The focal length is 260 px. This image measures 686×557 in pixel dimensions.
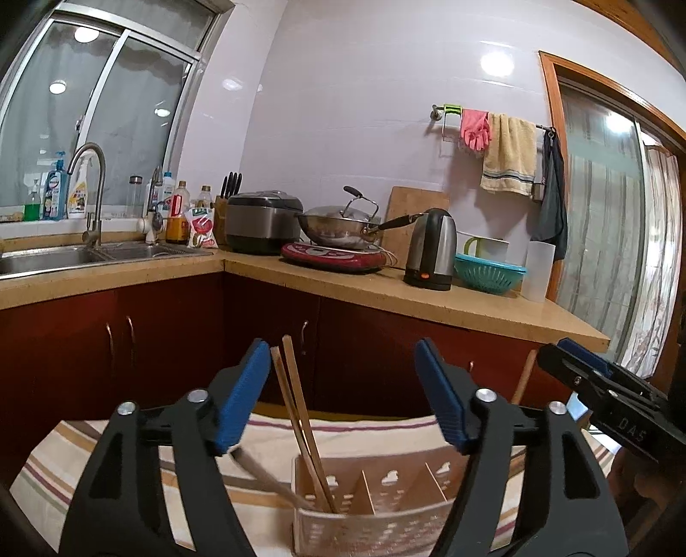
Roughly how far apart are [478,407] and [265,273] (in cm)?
69.2

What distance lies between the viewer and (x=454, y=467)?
0.649 feet

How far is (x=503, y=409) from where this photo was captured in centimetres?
6.7

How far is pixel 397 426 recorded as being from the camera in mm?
425

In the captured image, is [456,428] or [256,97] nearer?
[456,428]

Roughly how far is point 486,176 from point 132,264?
1.23 metres

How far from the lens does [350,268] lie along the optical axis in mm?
771

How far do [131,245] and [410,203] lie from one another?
1145 millimetres

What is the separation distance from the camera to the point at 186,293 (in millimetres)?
653

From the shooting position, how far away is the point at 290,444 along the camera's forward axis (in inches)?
13.58

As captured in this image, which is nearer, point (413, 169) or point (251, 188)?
point (413, 169)

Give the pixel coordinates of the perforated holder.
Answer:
[369, 527]

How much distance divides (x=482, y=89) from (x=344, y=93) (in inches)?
27.77

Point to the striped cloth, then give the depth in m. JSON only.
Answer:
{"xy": [266, 433], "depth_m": 0.361}

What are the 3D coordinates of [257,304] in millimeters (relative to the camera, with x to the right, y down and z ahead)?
(-254, 82, 749)

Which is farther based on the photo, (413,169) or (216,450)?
(413,169)

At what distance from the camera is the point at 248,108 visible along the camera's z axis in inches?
52.58

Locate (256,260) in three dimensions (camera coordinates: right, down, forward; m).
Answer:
(-0.276, -0.051, 0.806)

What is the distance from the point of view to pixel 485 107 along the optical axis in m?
0.90
